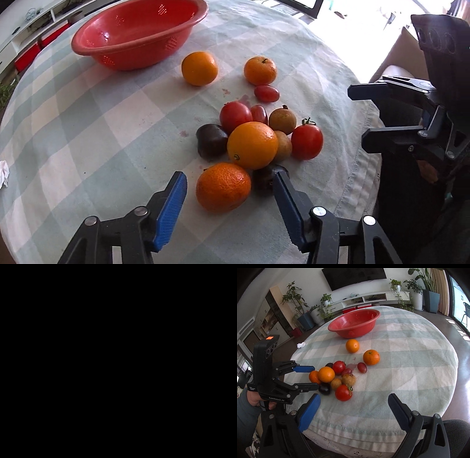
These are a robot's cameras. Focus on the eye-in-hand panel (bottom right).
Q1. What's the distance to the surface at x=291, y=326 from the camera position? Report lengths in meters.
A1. 2.304 meters

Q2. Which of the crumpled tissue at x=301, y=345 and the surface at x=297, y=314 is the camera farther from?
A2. The surface at x=297, y=314

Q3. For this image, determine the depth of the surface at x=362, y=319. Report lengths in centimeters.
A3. 34.5 centimeters

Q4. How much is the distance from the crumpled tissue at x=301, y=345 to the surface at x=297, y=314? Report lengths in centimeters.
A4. 268.0 centimeters

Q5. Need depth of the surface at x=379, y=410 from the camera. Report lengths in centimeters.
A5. 13.6 centimeters

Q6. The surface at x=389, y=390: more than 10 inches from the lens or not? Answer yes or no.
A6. No

